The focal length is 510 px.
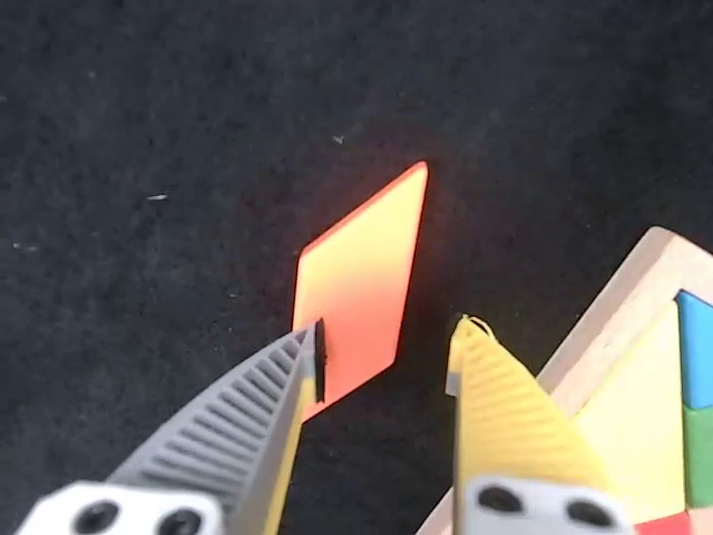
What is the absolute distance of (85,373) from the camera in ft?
0.40

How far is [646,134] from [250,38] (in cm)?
8.8

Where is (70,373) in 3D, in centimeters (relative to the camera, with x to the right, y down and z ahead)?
(-6.6, 2.7, 12.2)

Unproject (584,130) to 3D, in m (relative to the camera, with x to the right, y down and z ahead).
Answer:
(0.052, -0.028, 0.111)

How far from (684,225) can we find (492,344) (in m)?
0.06

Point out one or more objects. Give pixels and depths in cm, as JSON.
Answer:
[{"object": "black cloth", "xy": [168, 112], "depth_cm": 10.3}]

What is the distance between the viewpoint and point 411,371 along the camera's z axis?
5.07 inches

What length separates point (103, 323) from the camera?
118 millimetres

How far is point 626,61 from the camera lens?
107 mm

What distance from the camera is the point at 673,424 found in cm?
13.4

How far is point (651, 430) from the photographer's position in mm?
134

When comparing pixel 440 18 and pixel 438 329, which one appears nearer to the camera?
pixel 440 18

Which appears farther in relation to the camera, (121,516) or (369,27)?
(369,27)

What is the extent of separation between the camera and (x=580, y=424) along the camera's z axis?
133mm

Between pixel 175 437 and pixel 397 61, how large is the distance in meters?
0.08

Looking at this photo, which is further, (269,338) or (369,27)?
(269,338)

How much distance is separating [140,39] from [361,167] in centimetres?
5.0

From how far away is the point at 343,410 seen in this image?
0.13 m
